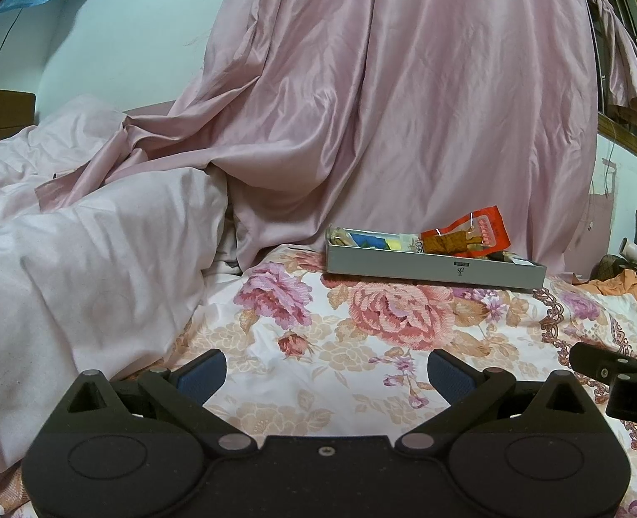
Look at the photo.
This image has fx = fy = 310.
Comparing how far the spot at pixel x=455, y=327 and the spot at pixel x=69, y=367 are from the camera, the farther is the spot at pixel x=455, y=327.
The camera is separated from the spot at pixel x=246, y=297 by 399 millimeters.
The camera's distance to the spot at pixel x=472, y=180 comes out to 647 millimeters.
Taking depth into account, the spot at pixel x=330, y=234 and the spot at pixel x=69, y=367 are 510 millimeters apart.
The photo places the spot at pixel x=532, y=181 at a depth of 704 millimeters.
